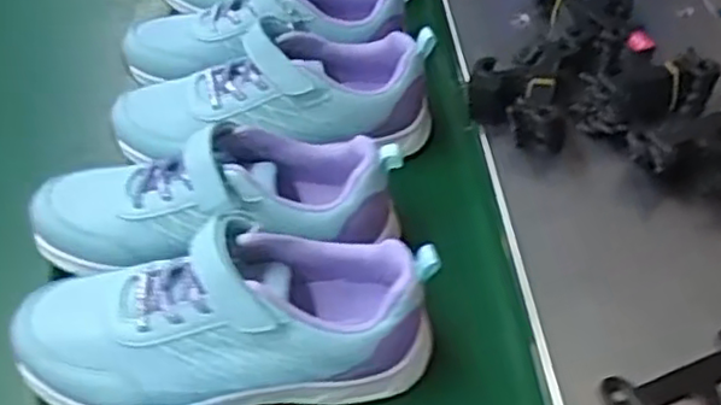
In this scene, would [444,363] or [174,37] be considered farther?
[174,37]

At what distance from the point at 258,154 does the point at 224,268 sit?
0.128m

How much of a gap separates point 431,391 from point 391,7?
1.054 ft

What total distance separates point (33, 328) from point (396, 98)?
0.293 m

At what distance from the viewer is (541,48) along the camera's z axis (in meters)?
0.629

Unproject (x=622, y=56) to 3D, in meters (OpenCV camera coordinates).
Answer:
(0.208, -0.116, 0.632)

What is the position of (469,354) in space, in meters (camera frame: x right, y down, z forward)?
(0.069, 0.096, 0.507)

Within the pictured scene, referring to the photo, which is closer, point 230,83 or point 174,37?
point 230,83

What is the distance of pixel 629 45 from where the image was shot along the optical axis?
2.092 ft

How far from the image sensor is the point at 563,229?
59.3 cm

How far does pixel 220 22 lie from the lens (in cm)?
65.0

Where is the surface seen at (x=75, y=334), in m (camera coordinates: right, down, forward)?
(-0.159, 0.074, 0.448)

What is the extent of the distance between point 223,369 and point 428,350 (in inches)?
4.67

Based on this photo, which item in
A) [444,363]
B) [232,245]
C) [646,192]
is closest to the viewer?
[232,245]

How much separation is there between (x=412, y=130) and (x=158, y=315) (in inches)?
9.92

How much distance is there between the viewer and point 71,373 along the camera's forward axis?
446 millimetres

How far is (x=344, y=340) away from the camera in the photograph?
1.439 feet

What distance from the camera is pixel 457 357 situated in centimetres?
50.2

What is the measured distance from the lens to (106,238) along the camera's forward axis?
1.669ft

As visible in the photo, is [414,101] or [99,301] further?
[414,101]

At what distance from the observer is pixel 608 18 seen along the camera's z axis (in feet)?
2.175

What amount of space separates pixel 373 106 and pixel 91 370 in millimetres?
268

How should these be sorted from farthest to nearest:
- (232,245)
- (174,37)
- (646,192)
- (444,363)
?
(174,37) > (646,192) > (444,363) > (232,245)
